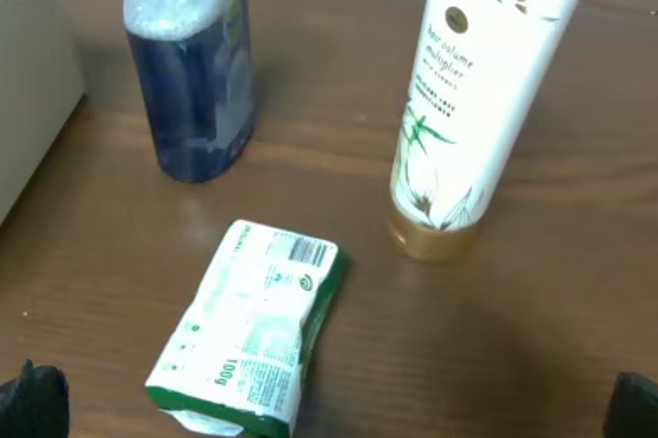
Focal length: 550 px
### quick check: the green-white packet @ (227,376) left or right of the tool tip
left

